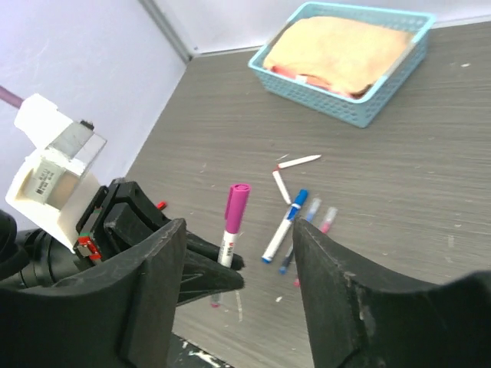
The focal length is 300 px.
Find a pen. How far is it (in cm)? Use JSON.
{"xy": [278, 237], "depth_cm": 50.9}
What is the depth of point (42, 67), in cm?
65.0
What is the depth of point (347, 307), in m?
0.071
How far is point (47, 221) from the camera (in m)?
0.180
